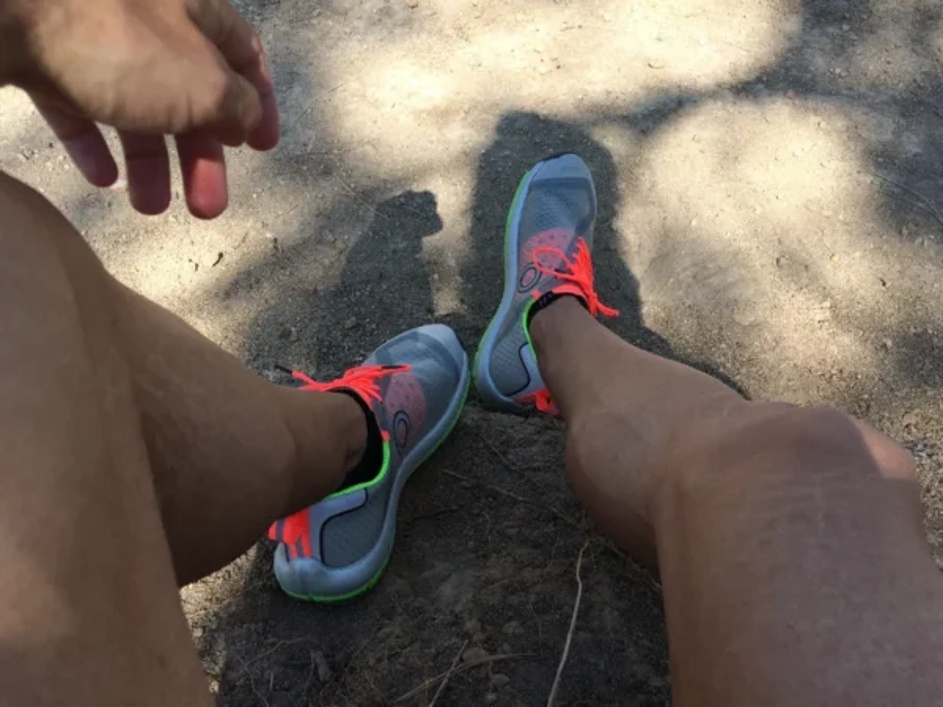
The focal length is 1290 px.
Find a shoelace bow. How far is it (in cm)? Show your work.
Pixel: (354, 380)
Edges: (296, 379), (407, 369)
Size in the image = sqrt((407 - 296)**2 + (379 - 369)**2) = 111 px
Physical size ~ 9.3 cm
Distance = focal length * physical size / size in the image = 1290 * 9.3 / 111 = 108.1 cm
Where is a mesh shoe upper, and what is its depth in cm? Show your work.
Pixel: (370, 508)
Edges: (307, 596), (445, 329)
Size in the image = sqrt((445 - 307)**2 + (596 - 329)**2) = 301 px
Physical size ~ 24.6 cm
Distance = focal length * physical size / size in the image = 1290 * 24.6 / 301 = 105.4 cm
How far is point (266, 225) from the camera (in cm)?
125.0
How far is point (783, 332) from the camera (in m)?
1.139
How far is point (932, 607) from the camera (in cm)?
72.9
